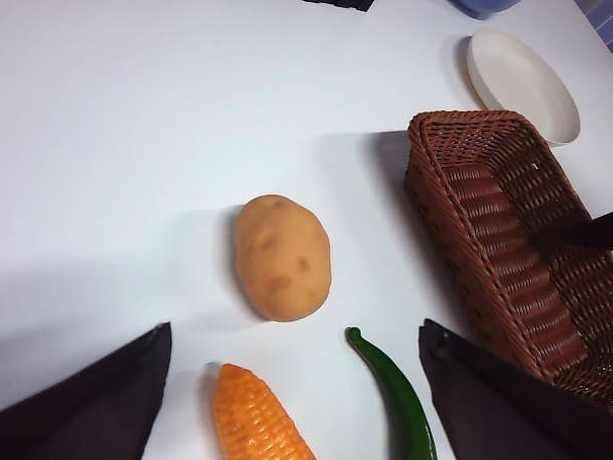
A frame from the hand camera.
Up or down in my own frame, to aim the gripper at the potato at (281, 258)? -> Move the gripper down.
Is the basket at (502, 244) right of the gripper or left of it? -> Pretty sure it's right.
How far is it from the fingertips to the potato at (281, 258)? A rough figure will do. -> About 16 centimetres.
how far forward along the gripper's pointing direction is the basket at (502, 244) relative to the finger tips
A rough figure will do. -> Something like 32 centimetres.
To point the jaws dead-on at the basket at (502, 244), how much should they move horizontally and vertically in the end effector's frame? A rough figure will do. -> It's 20 centimetres to the right and 9 centimetres down in the gripper's frame.
